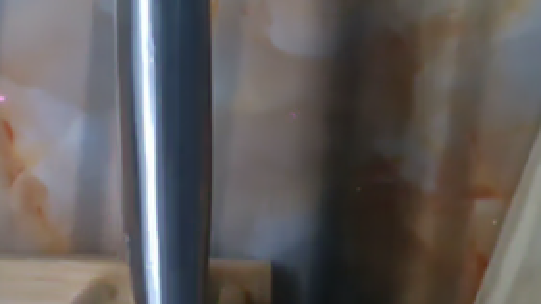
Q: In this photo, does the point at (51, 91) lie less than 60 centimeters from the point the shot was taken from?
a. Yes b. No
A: a.
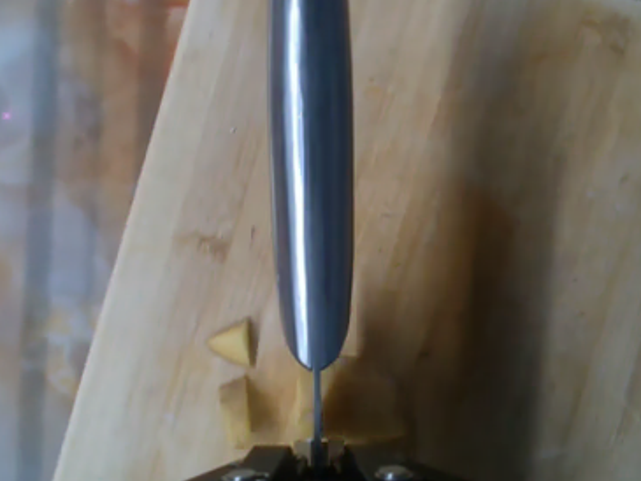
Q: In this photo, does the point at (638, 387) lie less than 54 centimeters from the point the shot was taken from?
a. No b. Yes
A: b.
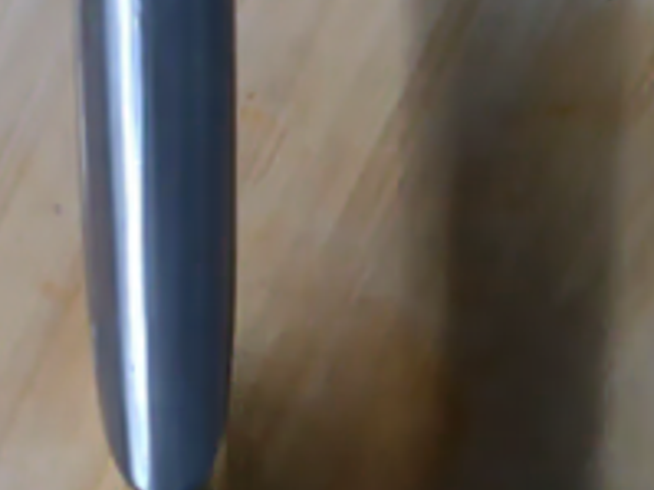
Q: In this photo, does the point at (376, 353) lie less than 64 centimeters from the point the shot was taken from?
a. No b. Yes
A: b.
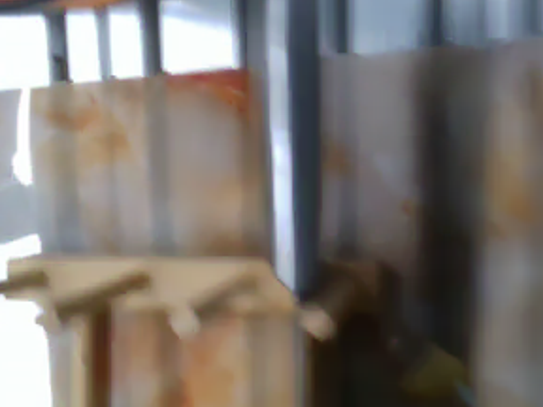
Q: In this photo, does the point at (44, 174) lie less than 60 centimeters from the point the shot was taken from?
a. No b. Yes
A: b.
